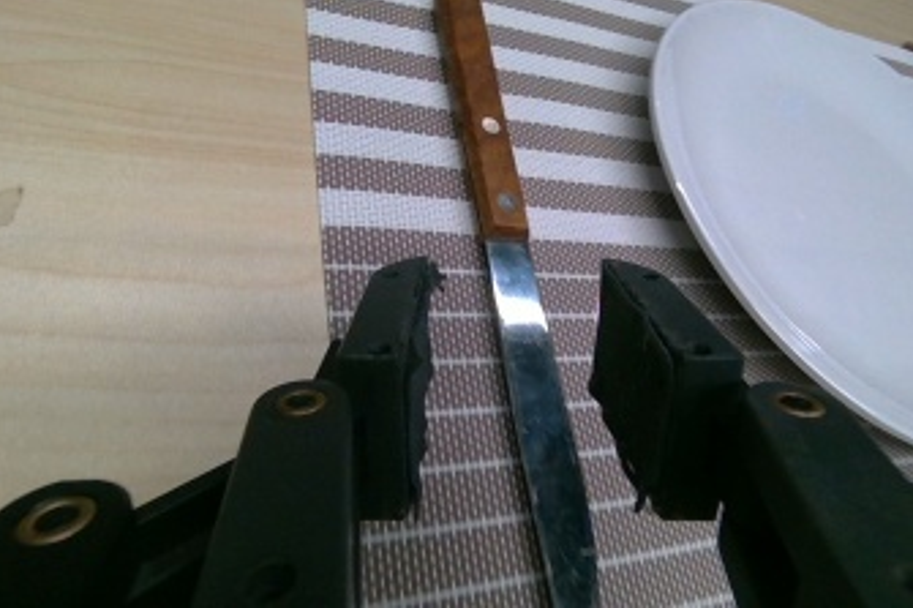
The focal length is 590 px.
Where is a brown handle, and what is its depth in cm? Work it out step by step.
Position in the image: (472, 72)
Edge pixels: (456, 119), (501, 109)
Apparent size = sqrt((501 - 456)**2 + (119 - 109)**2) = 46 px
Real size ~ 1.4 cm
Distance from the camera = focal length * real size / apparent size = 590 * 1.4 / 46 = 18.0 cm
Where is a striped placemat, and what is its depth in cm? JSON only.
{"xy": [579, 12], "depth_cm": 23.9}
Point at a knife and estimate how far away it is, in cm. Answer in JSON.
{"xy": [551, 470], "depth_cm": 14.0}
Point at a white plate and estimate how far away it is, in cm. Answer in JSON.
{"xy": [868, 235], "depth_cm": 23.5}
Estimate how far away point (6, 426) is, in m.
0.109
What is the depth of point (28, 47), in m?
0.144
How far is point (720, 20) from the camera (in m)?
0.246
